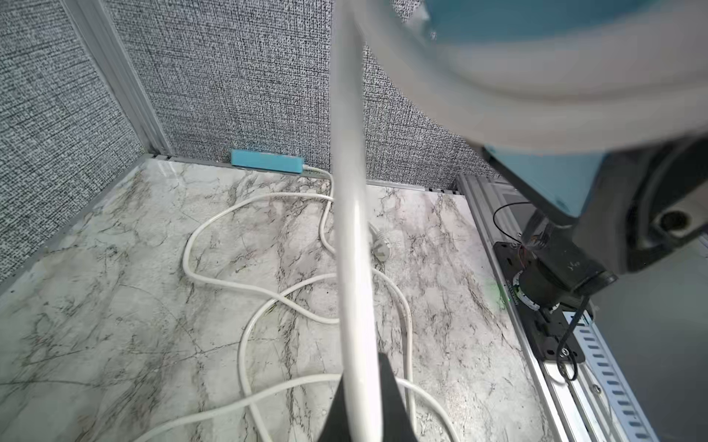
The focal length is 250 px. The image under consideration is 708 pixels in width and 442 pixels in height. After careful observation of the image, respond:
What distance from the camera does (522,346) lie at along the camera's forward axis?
0.36 m

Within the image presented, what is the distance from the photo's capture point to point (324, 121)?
1.759 feet

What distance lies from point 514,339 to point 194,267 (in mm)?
480

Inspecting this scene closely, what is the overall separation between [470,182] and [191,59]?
0.63m

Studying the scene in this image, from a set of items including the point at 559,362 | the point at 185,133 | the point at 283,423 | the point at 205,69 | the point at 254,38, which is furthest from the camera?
the point at 185,133

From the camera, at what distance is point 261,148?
579mm

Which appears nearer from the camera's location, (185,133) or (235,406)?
(235,406)

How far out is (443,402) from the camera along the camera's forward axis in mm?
299

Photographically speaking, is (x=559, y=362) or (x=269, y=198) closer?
(x=559, y=362)

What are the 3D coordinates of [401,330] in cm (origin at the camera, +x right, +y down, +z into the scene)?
(5.5, 13.9, 34.8)

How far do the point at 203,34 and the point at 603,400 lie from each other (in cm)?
80.2

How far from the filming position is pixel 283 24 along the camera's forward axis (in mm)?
424

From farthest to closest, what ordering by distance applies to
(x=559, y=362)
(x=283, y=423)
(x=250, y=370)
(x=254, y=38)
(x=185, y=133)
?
(x=185, y=133)
(x=254, y=38)
(x=559, y=362)
(x=250, y=370)
(x=283, y=423)

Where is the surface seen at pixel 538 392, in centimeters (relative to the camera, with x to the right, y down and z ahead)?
(23.2, 20.5, 32.4)

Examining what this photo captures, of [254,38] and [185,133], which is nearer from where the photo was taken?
[254,38]

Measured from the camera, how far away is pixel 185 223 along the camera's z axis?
16.31 inches

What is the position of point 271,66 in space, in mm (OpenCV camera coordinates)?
(-170, -281, 466)

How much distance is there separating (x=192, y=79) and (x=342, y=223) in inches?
23.39

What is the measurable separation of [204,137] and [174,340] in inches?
16.96

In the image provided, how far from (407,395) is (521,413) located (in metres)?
0.14

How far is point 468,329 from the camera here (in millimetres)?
363

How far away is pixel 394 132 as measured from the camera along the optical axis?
0.55 meters

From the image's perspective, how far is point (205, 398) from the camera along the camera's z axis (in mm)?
270
